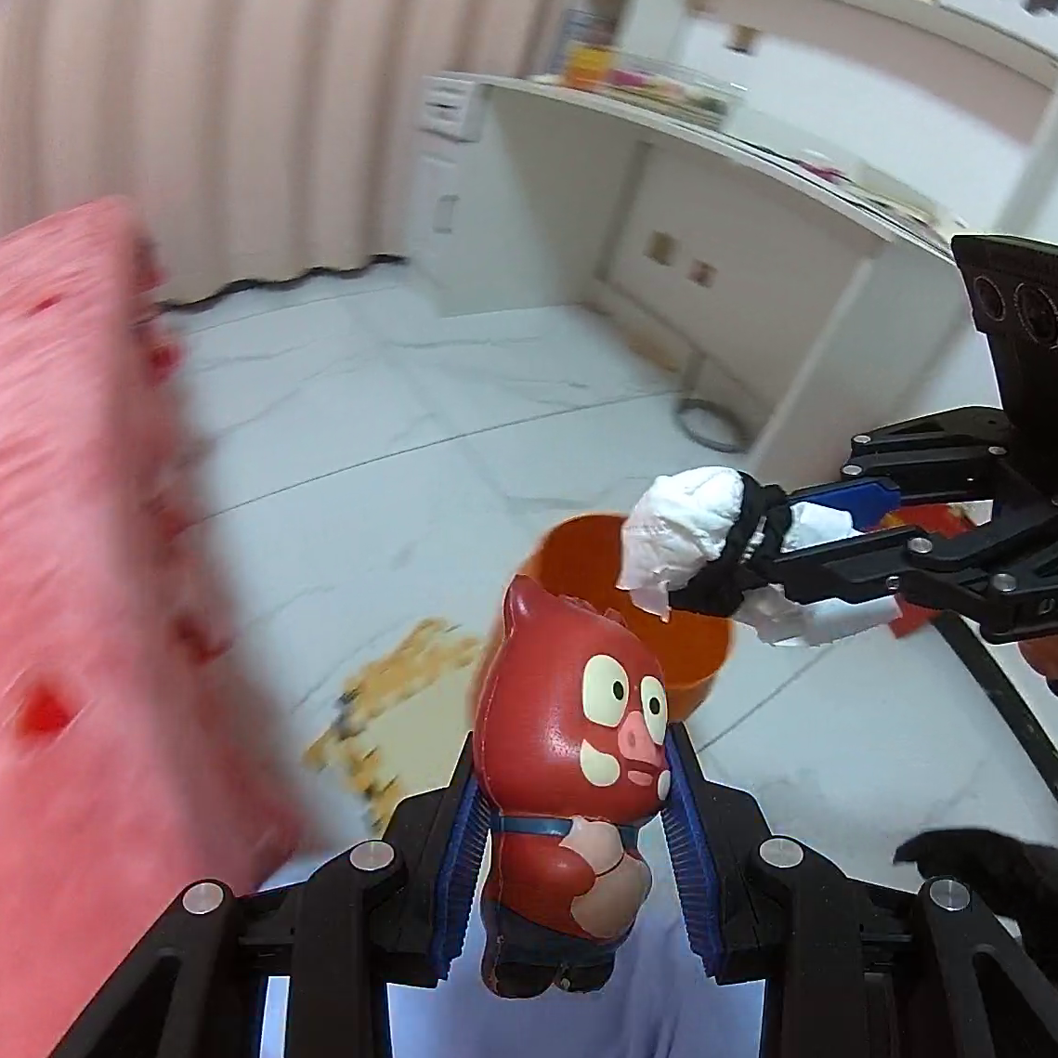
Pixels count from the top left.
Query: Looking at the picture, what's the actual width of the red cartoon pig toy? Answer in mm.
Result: Maybe 33 mm.
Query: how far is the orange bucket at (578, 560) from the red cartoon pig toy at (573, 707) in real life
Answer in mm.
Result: approx 532 mm
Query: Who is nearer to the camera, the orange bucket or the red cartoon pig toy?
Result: Should be the red cartoon pig toy.
